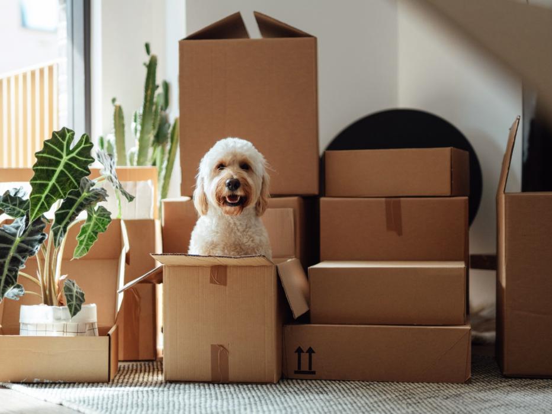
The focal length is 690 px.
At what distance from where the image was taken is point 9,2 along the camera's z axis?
4.48m

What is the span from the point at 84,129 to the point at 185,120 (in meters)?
1.06

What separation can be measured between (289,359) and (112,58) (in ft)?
6.11

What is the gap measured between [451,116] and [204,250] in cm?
154

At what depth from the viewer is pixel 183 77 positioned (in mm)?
2350

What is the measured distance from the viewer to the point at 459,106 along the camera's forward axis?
3.05 meters

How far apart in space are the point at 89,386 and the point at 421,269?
0.99 metres

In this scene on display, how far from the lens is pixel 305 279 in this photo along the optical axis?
2268mm

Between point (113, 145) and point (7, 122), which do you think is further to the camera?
point (7, 122)

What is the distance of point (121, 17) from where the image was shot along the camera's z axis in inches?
128

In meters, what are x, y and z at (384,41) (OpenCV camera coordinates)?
(0.52, -0.79, 3.28)

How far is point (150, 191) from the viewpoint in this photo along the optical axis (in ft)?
8.00

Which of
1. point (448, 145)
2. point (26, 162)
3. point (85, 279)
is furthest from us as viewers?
point (26, 162)

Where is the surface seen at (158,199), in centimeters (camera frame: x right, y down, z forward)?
(-48, -3, 279)

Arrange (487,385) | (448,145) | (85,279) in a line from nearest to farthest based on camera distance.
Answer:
(487,385), (85,279), (448,145)

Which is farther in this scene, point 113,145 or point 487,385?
point 113,145

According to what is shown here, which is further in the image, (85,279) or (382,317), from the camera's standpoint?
(85,279)

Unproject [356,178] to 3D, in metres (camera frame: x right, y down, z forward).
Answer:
(0.28, -0.10, 2.39)

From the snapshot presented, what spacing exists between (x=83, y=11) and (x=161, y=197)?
975 mm

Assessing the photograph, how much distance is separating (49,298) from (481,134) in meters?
1.92

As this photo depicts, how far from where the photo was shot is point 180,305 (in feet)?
6.36

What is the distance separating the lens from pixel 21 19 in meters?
4.35

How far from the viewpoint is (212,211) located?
209 centimetres
